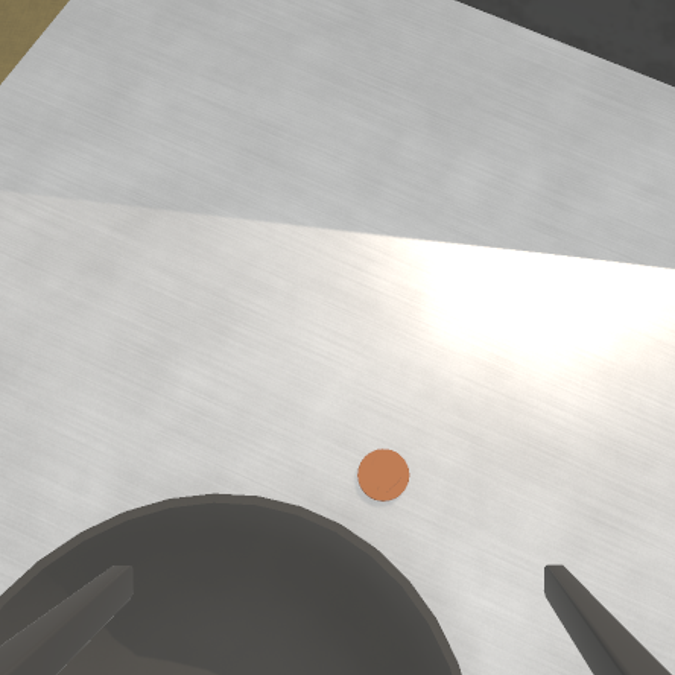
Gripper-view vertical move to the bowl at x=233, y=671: down
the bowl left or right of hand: left
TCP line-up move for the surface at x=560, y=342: right 9.1 cm and up 5.1 cm
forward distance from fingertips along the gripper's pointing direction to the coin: 11.0 cm
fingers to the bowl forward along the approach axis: 7.9 cm
